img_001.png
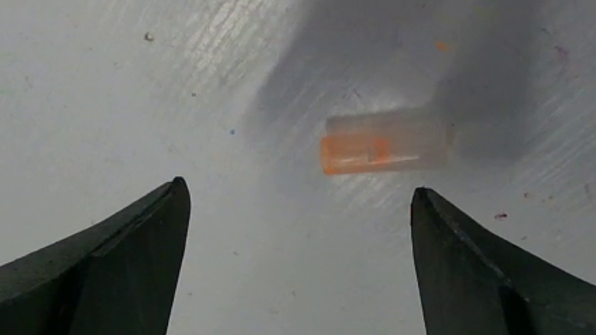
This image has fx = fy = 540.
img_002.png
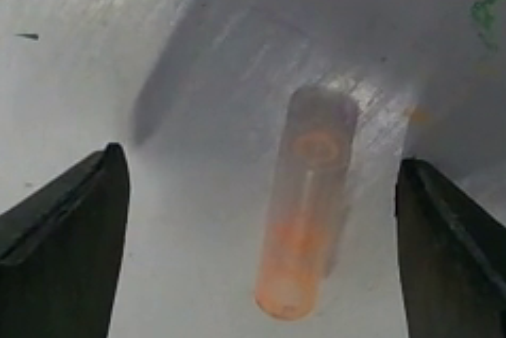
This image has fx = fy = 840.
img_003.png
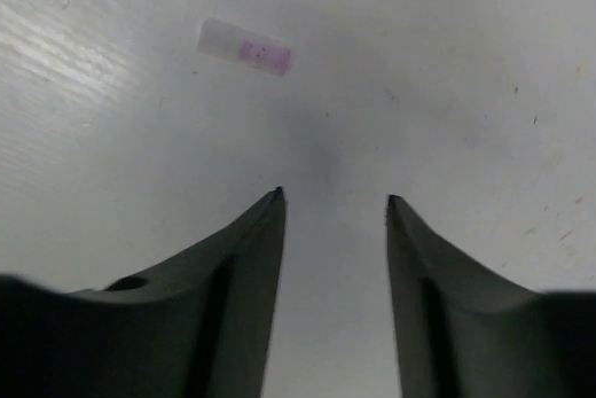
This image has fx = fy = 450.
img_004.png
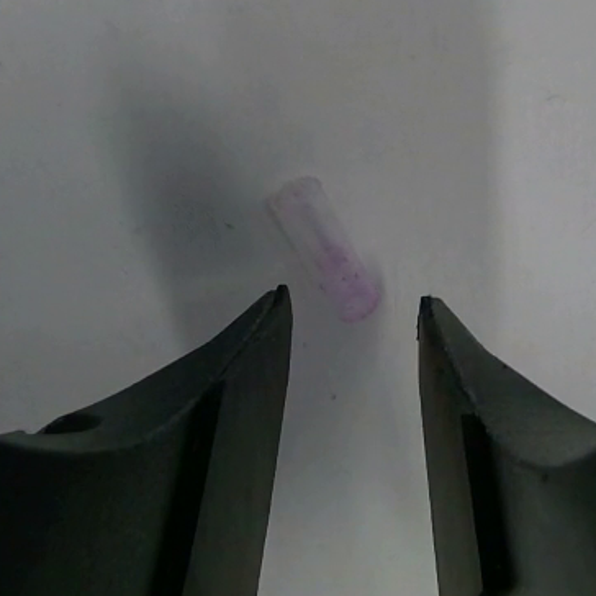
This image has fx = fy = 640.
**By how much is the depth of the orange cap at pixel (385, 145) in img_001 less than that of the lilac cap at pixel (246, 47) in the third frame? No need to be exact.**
3 centimetres

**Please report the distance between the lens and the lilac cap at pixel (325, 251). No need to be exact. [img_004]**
~17 centimetres

